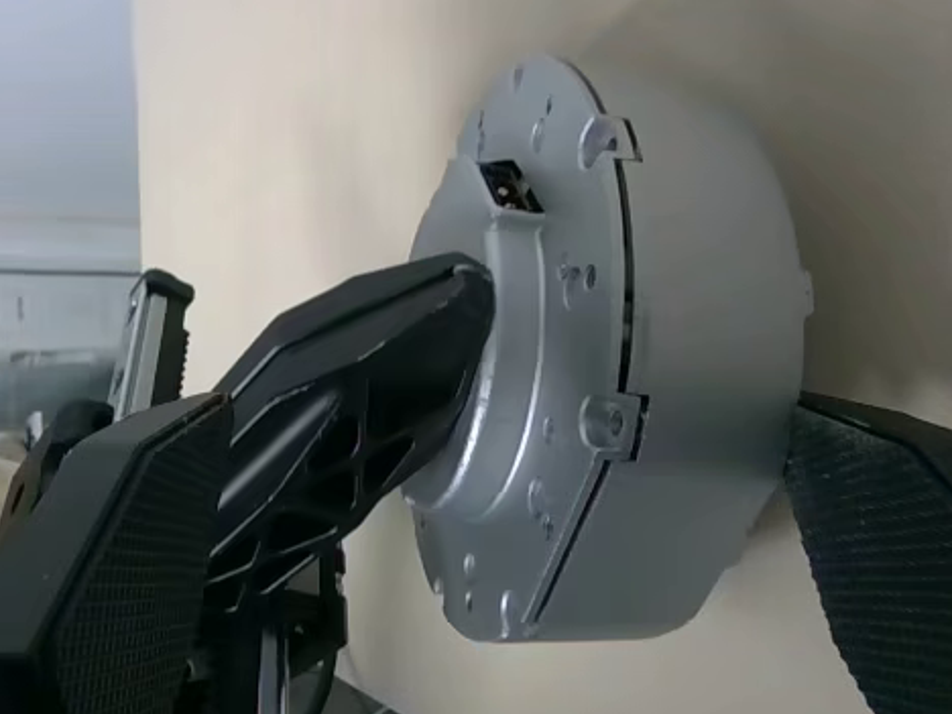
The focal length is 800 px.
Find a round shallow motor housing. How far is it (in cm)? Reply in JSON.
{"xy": [603, 481], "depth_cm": 9.2}
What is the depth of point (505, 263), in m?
0.105
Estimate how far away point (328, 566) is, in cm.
13.3
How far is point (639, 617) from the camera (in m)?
0.107
